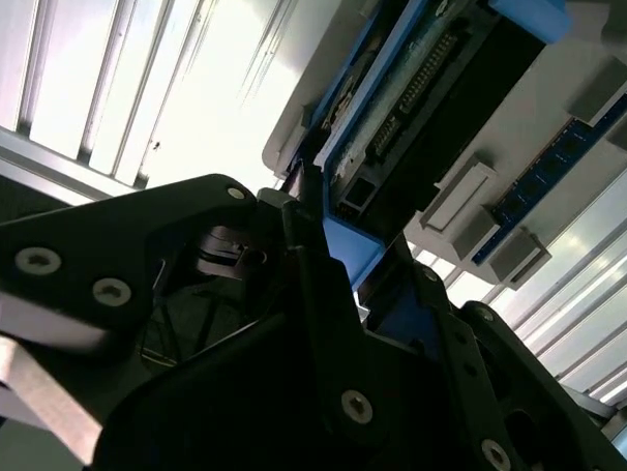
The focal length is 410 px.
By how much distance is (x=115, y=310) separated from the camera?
0.063 m

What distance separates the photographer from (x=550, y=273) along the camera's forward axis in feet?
1.049

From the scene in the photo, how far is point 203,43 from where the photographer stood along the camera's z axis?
24.0cm

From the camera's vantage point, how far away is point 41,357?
0.198ft

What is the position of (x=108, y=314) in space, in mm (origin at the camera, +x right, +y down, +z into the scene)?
(-31, 12, 62)

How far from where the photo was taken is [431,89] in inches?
3.89

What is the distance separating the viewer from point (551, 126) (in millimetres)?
252

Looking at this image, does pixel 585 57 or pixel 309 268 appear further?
pixel 585 57

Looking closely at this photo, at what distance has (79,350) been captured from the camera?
0.062 meters

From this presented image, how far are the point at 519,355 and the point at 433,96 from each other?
0.069 m

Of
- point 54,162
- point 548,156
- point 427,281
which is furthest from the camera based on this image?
point 54,162

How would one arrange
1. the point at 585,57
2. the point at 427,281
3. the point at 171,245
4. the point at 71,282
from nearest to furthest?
the point at 71,282
the point at 171,245
the point at 427,281
the point at 585,57

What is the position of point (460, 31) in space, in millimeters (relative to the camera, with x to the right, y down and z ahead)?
(34, -47, 93)

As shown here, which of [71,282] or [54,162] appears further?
[54,162]

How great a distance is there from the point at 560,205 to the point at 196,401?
0.293 meters

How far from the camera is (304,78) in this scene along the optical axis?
0.802ft

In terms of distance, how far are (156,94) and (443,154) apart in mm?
212

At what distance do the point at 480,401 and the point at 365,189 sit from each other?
0.192ft

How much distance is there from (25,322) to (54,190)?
10.84 inches

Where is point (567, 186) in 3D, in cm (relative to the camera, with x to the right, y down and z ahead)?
(17.1, -3.3, 27.4)

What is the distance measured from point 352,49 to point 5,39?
205mm

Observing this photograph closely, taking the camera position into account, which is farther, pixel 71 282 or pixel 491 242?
pixel 491 242

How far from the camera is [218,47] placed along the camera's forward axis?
0.241 metres
